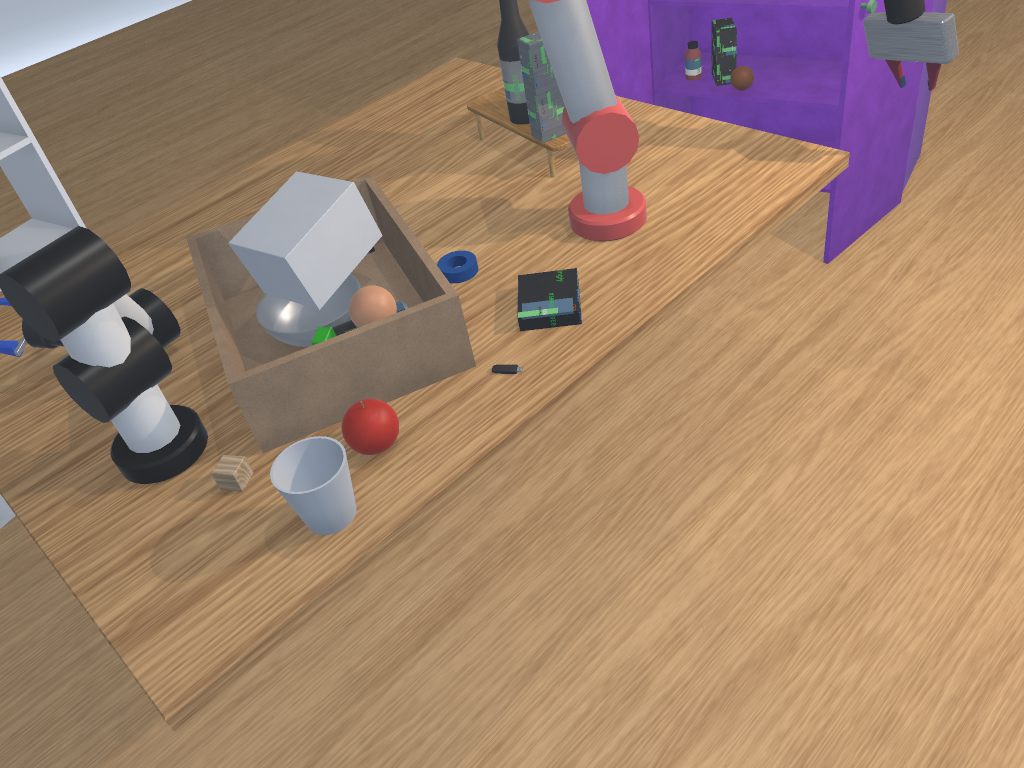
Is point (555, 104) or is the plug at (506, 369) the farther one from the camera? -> Between point (555, 104) and the plug at (506, 369), the more distant from the lens is point (555, 104).
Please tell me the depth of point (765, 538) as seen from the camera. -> Point (765, 538) appears at a camera distance of 1.65m.
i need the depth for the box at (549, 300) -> Relative to the camera, the box at (549, 300) sits at a depth of 1.20m.
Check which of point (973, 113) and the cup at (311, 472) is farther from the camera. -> Between the cup at (311, 472) and point (973, 113), the one that lies farther from the camera is point (973, 113).
